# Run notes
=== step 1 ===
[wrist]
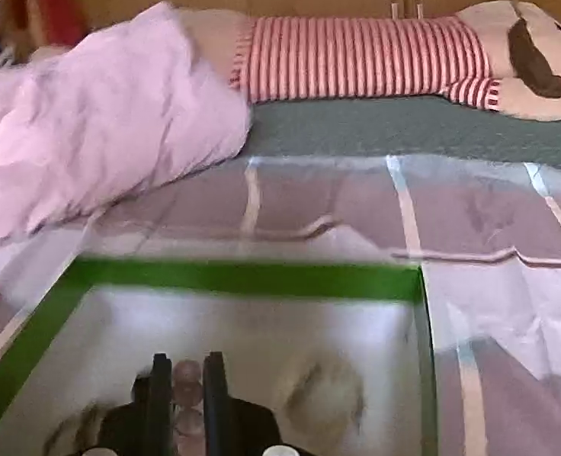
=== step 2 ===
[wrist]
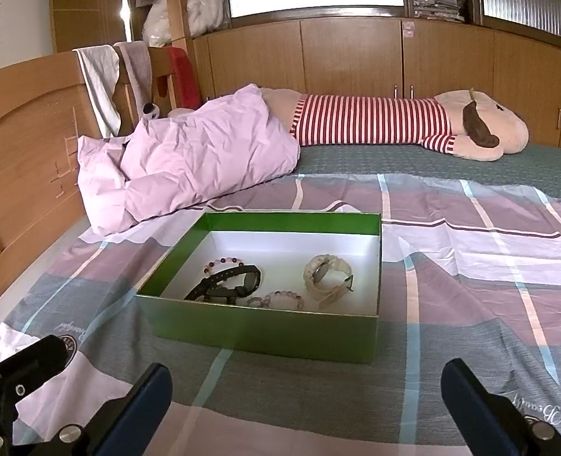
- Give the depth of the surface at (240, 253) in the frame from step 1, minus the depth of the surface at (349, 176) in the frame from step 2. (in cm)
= -28.1
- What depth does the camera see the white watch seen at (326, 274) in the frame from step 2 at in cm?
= 42.7
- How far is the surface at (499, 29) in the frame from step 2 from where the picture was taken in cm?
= 91.1
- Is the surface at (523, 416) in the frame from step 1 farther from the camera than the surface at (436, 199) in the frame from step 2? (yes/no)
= no
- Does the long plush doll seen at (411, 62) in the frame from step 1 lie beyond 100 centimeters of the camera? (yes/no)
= no
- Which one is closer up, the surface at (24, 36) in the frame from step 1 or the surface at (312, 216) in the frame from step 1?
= surface at (312, 216) in the frame from step 1
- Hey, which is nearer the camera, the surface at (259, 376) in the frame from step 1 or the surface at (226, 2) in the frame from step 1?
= surface at (259, 376) in the frame from step 1
